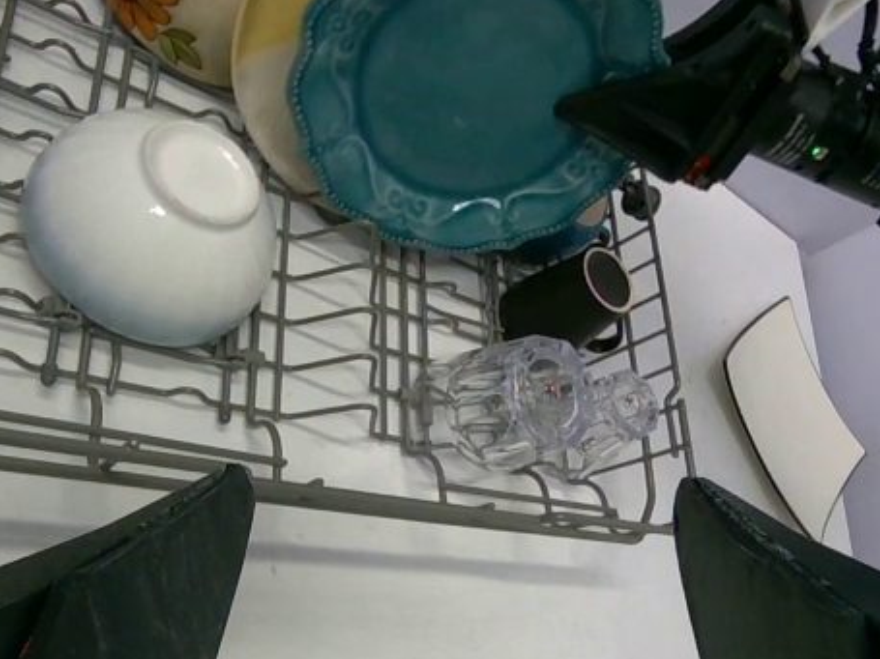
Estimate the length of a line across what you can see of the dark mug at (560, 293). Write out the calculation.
True size ≈ 8.8 cm
Edge pixels: (509, 287), (630, 302)
Apparent size = sqrt((630 - 509)^2 + (302 - 287)^2) = 122 px
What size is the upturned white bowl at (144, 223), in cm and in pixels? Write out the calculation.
True size ≈ 10.5 cm
Edge pixels: (121, 335), (176, 116)
Apparent size = sqrt((176 - 121)^2 + (335 - 116)^2) = 226 px
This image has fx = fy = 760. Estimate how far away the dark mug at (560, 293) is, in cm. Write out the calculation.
Distance = focal length * true size / apparent size = 760 * 8.8 / 122 = 54.8 cm
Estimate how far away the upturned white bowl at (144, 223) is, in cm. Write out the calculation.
Distance = focal length * true size / apparent size = 760 * 10.5 / 226 = 35.3 cm
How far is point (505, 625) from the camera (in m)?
0.484
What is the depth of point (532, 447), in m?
0.432
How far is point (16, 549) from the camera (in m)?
0.320
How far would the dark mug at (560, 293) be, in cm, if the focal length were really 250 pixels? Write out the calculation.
Distance = focal length * true size / apparent size = 250 * 8.8 / 122 = 18.0 cm
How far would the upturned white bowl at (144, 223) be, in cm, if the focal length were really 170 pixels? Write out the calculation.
Distance = focal length * true size / apparent size = 170 * 10.5 / 226 = 7.9 cm
